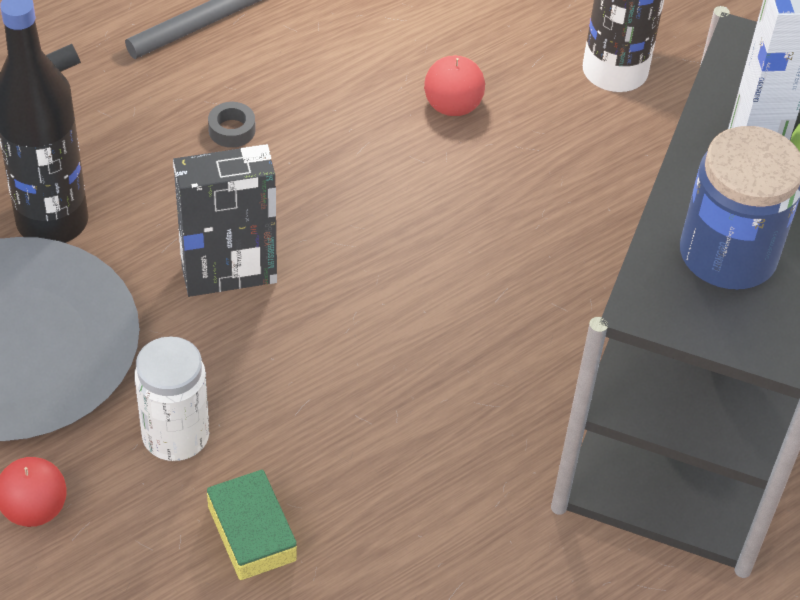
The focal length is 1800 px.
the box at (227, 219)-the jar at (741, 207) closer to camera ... jar
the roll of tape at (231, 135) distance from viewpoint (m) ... 1.95
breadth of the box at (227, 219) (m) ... 0.10
